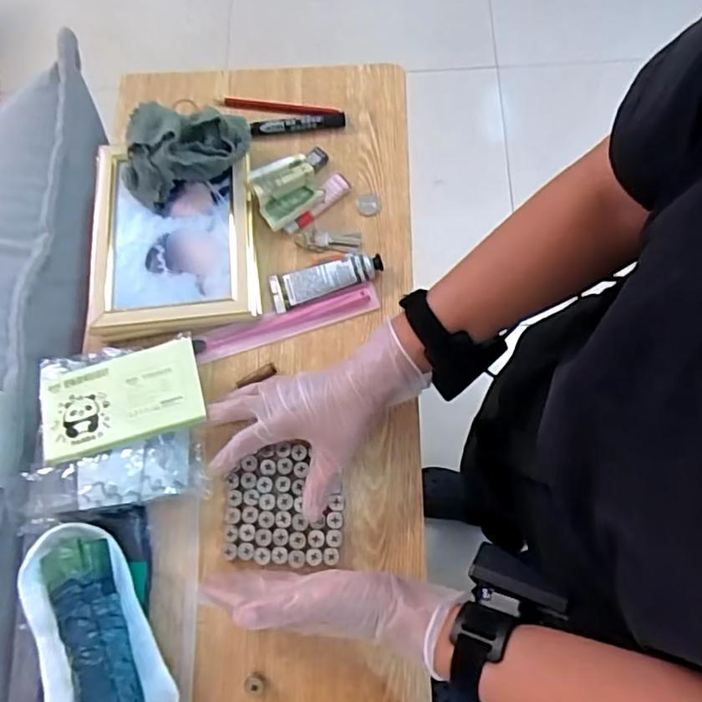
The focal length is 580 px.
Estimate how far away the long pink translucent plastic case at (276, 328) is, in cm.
55.6
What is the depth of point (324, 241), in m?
0.574
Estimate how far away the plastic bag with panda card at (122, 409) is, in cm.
51.2
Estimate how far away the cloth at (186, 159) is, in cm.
56.8
